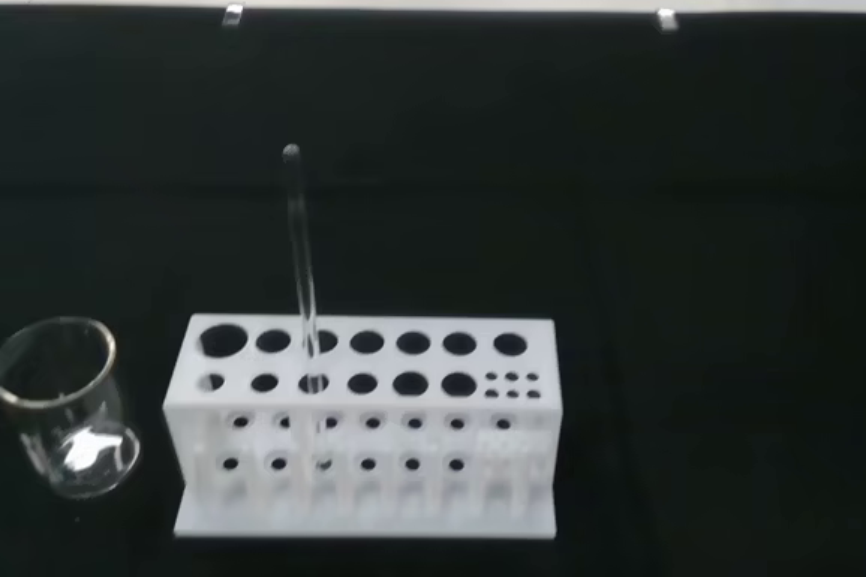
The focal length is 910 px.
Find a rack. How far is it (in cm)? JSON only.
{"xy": [375, 460], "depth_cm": 59.2}
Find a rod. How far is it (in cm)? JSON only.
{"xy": [301, 255], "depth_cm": 49.8}
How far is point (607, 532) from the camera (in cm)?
56.8
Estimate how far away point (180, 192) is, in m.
0.799
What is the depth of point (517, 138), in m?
0.881
